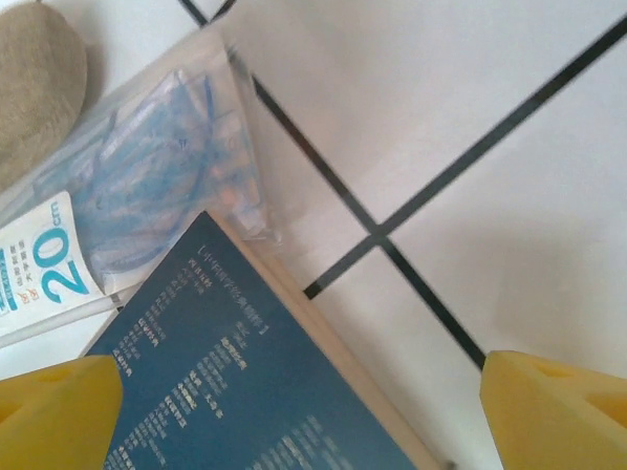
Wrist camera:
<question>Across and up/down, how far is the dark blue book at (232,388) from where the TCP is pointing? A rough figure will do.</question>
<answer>2 cm left, then 3 cm down</answer>
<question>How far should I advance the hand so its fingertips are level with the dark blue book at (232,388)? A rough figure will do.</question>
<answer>2 cm</answer>
